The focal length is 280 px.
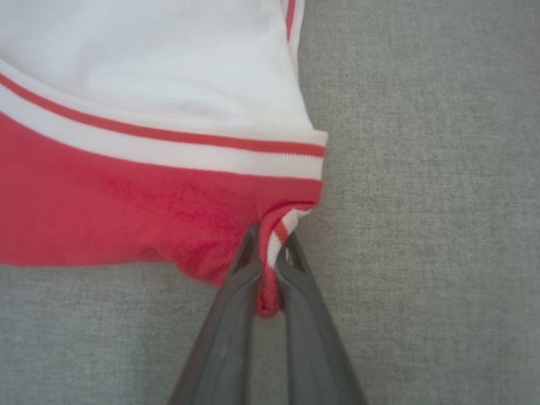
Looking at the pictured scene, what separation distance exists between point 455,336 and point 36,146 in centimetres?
17.7

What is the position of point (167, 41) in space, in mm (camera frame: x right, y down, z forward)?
(-44, -69, 123)

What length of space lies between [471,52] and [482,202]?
6.8 centimetres

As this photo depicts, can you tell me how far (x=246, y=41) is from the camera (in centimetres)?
12.2

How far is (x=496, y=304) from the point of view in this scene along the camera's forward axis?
95mm

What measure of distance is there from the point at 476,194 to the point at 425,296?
0.148 ft

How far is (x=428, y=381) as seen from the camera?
0.296 feet

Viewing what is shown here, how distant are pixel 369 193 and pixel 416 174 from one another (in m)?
0.021

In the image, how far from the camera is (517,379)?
89 millimetres

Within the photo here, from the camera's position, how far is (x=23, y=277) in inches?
4.03

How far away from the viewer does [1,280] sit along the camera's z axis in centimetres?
10.2

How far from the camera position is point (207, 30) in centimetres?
12.4

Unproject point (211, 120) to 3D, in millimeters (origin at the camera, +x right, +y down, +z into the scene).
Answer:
(-23, -32, 112)

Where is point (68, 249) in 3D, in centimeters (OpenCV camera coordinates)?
(-7.5, 1.8, 10.4)

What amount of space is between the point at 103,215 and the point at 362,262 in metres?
0.099

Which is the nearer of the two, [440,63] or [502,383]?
[502,383]

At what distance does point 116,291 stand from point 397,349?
0.104m

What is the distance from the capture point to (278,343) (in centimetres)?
9.4

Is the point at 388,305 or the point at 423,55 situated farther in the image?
the point at 423,55

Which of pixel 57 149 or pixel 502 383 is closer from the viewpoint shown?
pixel 502 383

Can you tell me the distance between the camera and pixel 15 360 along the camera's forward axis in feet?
0.315
